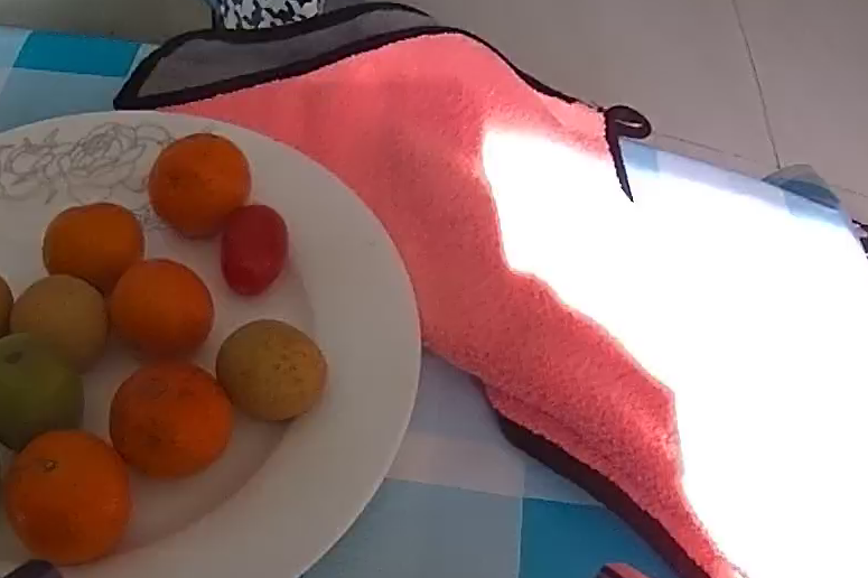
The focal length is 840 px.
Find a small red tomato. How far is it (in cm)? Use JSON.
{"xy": [253, 251], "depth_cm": 24.8}
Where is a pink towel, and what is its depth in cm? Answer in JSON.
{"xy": [402, 120], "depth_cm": 28.4}
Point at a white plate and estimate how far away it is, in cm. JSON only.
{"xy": [210, 544], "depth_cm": 20.4}
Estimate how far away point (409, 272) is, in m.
0.26
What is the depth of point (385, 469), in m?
0.21
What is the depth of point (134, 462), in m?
0.21
